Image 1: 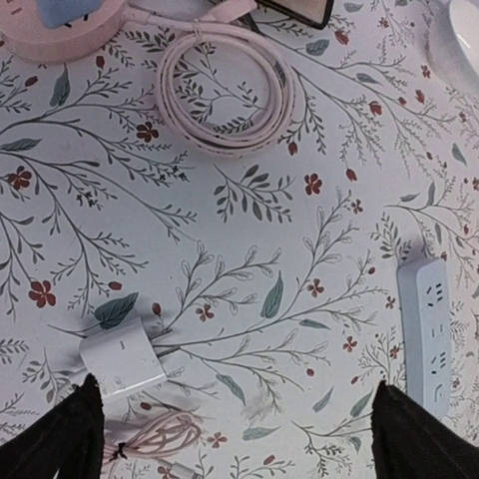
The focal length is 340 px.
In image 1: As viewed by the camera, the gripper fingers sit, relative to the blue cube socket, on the right.
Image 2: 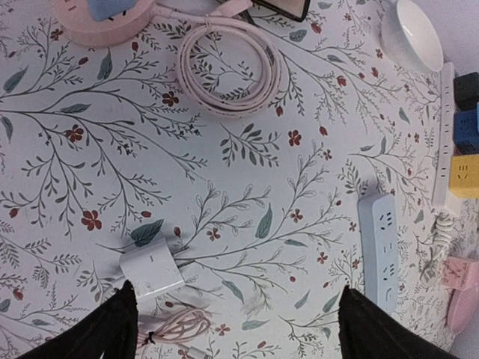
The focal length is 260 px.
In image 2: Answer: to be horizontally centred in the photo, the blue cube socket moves right.
